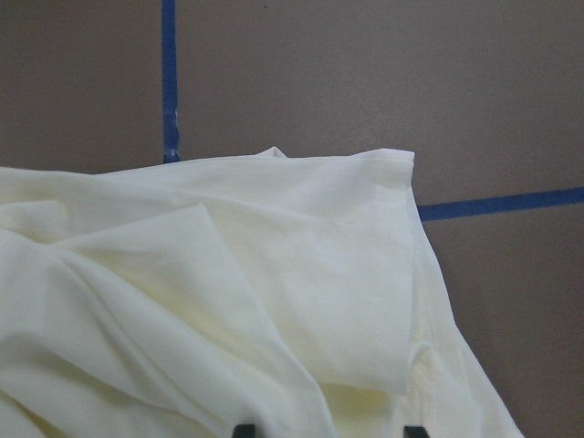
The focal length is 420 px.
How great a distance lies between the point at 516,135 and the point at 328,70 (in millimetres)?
132

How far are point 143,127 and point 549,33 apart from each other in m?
0.302

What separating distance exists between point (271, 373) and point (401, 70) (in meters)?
0.219

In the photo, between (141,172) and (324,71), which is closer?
(141,172)

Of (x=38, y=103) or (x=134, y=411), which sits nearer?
(x=134, y=411)

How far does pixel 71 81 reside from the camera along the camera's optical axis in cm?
28.9

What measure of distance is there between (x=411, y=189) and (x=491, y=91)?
10.1 centimetres

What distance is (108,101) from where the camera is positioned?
0.924 feet

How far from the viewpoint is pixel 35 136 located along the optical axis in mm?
269

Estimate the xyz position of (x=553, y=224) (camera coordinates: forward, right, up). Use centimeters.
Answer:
(24.6, 15.2, -0.4)

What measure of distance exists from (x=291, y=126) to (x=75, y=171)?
0.137 metres

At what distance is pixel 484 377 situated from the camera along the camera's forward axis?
20.6cm

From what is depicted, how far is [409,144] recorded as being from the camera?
26.9cm

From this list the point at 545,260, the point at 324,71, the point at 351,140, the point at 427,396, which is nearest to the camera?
the point at 427,396

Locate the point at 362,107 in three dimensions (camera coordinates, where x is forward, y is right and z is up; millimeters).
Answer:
(282, 46, 74)

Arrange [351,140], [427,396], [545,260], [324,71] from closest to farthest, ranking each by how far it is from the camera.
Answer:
1. [427,396]
2. [545,260]
3. [351,140]
4. [324,71]

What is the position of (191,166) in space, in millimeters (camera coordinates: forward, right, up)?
(249, -60, 30)

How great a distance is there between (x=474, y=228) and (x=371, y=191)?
0.063 meters

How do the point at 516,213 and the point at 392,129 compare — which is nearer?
the point at 516,213

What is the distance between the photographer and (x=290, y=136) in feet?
0.889

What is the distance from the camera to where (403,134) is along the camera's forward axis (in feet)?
0.895

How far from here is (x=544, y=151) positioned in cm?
26.8

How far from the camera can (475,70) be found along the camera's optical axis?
297 millimetres
